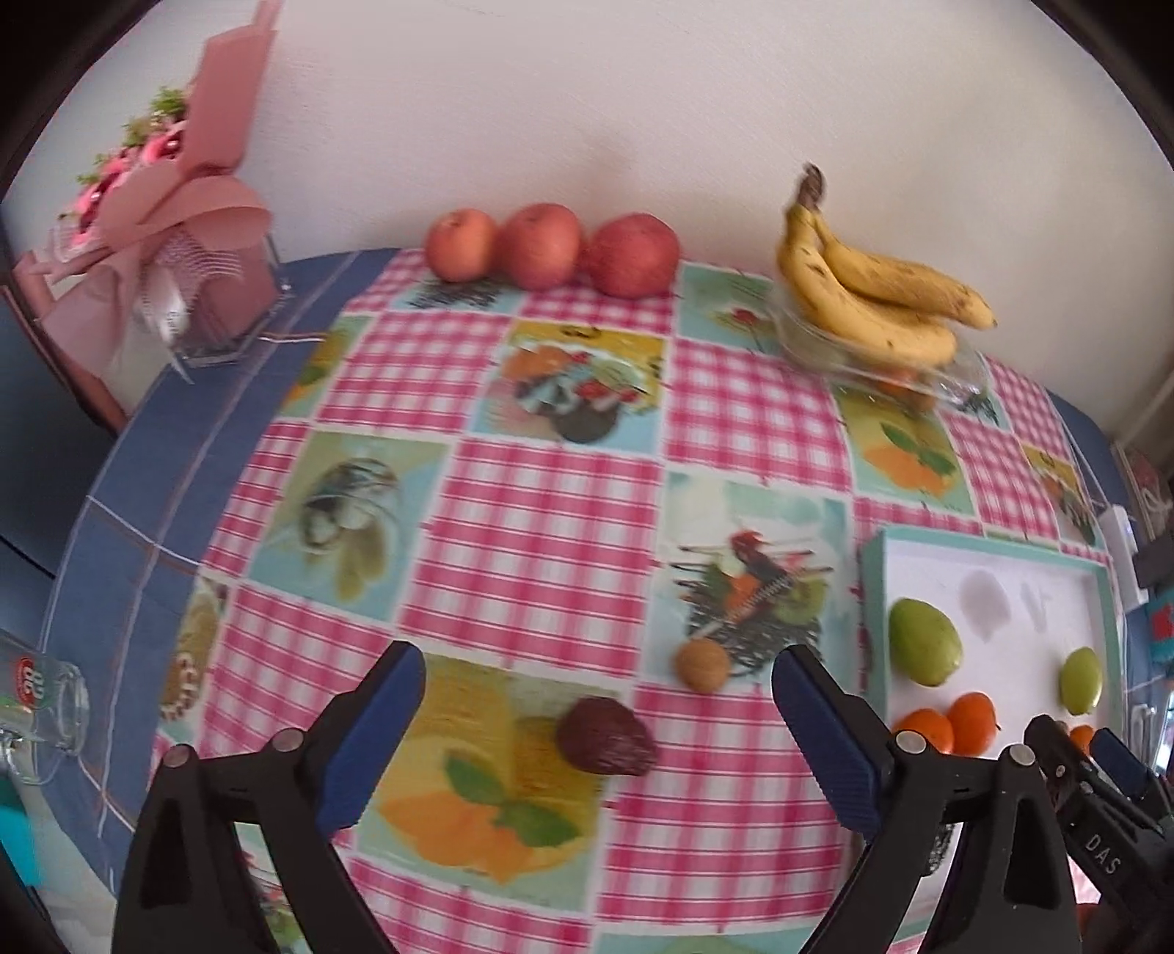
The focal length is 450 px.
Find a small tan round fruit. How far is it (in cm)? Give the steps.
Pixel: (702, 664)
Endpoints: (686, 688), (717, 643)
Apparent span = sqrt((717 - 686)^2 + (688 - 643)^2) = 55 px
Real span: about 2.4 cm
Depth = focal length * real span / apparent span = 450 * 2.4 / 55 = 19.6 cm
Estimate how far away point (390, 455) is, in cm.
25.8
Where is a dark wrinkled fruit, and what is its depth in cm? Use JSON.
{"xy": [604, 736], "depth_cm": 16.6}
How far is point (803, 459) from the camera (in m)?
0.257
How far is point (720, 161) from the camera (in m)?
0.288
